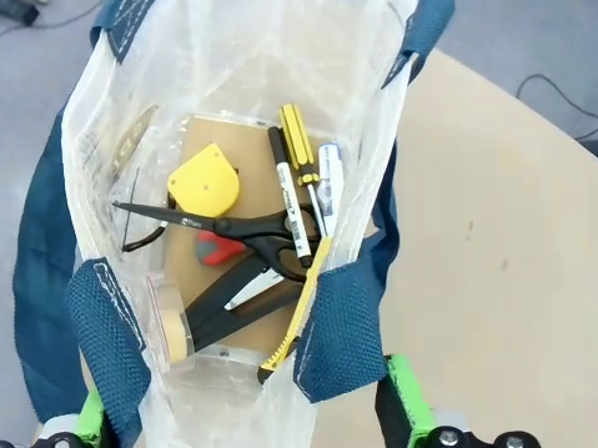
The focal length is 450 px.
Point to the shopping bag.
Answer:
(240, 29)

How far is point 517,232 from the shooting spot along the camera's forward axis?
45.7 cm

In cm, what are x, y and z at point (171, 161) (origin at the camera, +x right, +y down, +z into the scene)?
(-12.0, -6.1, 41.5)

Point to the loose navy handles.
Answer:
(345,330)

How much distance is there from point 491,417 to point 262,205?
33.3cm

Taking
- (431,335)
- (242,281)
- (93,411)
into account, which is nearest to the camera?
(93,411)

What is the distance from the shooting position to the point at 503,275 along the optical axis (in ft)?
1.48

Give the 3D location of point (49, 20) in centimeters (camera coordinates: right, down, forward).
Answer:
(-86.6, -74.7, 132.5)

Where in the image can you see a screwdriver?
(300, 141)

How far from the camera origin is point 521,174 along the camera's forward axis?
466mm

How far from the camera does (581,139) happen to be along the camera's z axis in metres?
1.52

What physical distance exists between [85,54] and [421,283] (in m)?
1.37

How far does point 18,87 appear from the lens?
1287mm

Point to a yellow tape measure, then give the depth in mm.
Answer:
[204,184], 390 mm

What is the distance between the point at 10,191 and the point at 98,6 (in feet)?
2.31

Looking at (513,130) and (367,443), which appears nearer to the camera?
(367,443)

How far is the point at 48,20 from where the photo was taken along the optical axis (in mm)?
1324

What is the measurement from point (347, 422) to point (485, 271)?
210mm

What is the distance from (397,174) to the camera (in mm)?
447

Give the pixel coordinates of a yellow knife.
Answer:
(295, 321)

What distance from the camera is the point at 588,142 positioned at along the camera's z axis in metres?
1.25

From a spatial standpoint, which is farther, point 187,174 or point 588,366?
point 588,366
